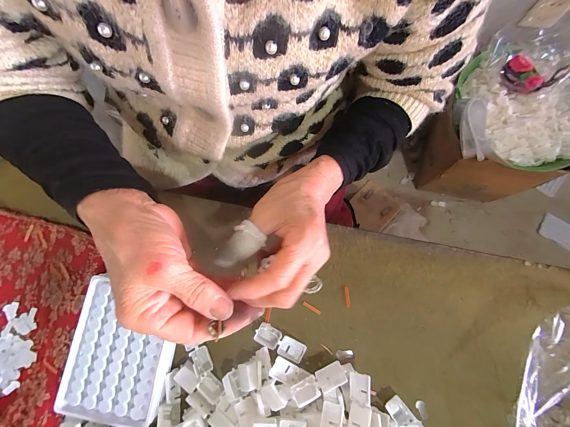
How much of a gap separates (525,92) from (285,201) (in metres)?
0.800

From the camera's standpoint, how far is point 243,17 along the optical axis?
0.156 meters

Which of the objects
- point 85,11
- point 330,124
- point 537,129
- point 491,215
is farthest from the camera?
point 491,215

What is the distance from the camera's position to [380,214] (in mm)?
764

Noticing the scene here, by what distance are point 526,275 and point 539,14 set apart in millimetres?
664

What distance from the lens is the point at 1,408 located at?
0.262 metres

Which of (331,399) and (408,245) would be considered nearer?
(331,399)

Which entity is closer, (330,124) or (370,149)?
(370,149)

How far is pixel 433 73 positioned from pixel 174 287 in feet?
0.965

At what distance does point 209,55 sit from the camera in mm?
162

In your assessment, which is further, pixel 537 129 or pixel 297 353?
pixel 537 129

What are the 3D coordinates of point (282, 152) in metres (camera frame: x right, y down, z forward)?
(-0.004, -0.078, 0.323)

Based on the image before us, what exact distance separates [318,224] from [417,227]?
0.811 m

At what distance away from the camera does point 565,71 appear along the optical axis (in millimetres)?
564

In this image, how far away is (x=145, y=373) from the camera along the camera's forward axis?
24.6 cm

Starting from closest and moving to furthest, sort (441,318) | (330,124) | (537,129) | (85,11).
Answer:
(85,11) → (441,318) → (330,124) → (537,129)

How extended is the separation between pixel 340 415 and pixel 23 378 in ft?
1.093

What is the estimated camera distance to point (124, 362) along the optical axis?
249 mm

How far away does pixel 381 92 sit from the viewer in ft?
0.910

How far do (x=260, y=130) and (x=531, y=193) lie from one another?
3.727ft

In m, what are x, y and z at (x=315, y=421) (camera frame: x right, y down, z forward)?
(0.030, 0.201, 0.245)

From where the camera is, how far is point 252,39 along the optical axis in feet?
0.542

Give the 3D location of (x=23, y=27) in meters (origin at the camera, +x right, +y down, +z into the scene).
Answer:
(-0.203, -0.144, 0.196)
